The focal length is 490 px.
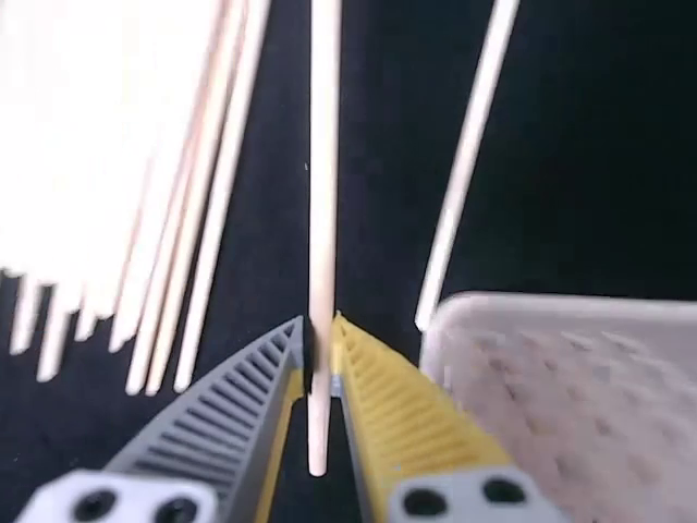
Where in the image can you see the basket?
[566, 392]

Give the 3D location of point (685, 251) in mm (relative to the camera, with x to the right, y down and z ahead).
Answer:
(134, -1, 190)

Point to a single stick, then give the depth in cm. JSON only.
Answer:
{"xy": [469, 165], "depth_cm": 17.7}

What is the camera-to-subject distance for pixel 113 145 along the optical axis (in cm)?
17.2

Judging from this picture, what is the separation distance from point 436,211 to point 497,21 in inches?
2.58

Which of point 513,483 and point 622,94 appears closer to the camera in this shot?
point 513,483

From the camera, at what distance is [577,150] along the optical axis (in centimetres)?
17.6

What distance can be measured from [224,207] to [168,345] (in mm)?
62

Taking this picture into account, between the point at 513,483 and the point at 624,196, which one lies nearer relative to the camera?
the point at 513,483

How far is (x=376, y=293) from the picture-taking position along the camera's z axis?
0.632ft

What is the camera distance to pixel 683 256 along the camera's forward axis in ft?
0.625

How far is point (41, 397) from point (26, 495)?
0.179 ft

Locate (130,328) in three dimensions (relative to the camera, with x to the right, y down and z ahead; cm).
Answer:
(-8.1, 2.9, 19.5)

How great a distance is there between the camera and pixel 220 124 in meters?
0.170

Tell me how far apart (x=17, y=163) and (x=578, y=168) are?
198mm

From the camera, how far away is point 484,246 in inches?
7.37

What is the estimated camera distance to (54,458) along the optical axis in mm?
215

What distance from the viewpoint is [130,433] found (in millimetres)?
212
